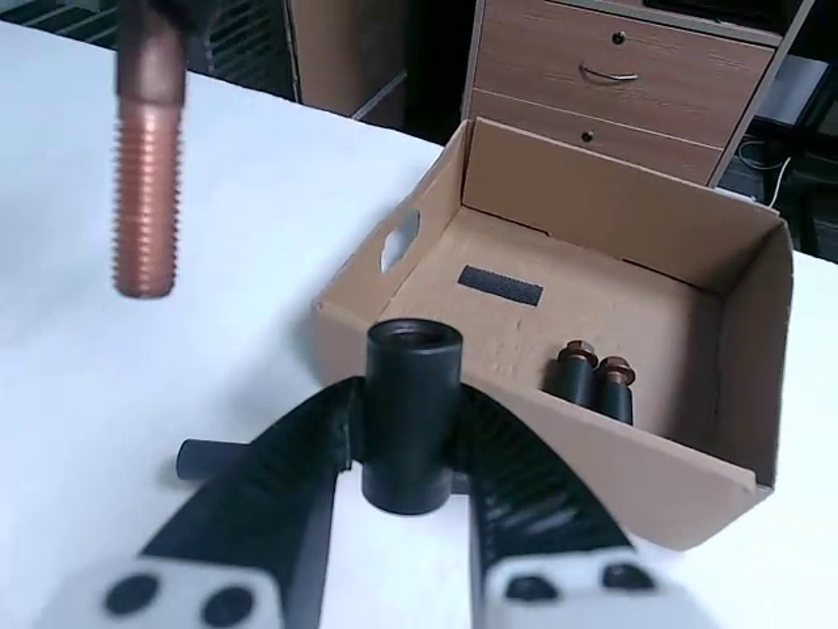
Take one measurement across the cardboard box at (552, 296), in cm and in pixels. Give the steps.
Real size ~ 19.9 cm
Opposite edges: (391, 216), (779, 409)
Apparent size = sqrt((779 - 391)**2 + (409 - 216)**2) = 433 px
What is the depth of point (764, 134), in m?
1.654
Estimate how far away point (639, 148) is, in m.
1.104
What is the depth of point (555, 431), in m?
0.232
